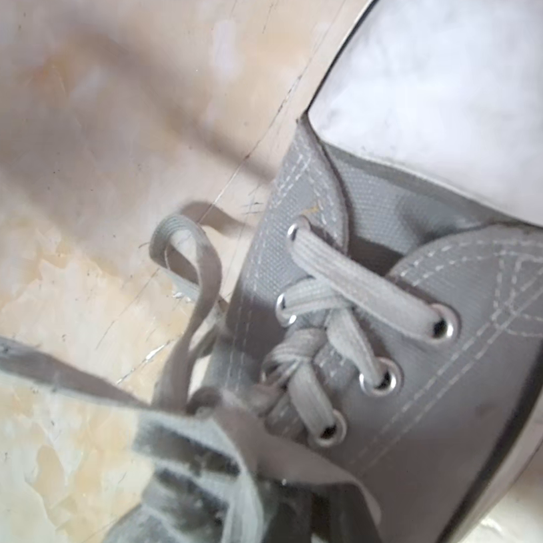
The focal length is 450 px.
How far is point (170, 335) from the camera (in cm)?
18.9
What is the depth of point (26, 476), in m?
0.235
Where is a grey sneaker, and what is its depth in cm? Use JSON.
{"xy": [405, 341], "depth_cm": 9.7}
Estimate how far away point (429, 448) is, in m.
0.097
